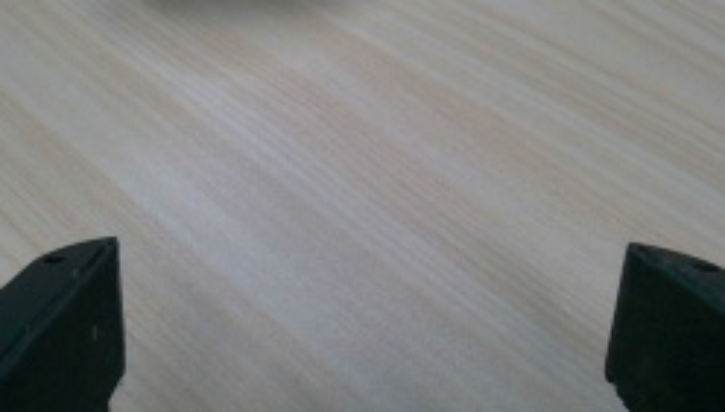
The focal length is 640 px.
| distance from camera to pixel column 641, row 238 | 16.1 cm |
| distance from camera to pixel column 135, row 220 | 14.5 cm |
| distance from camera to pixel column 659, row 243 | 16.1 cm |
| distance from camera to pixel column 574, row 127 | 17.8 cm |
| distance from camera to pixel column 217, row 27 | 18.2 cm |
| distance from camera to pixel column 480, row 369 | 13.7 cm |
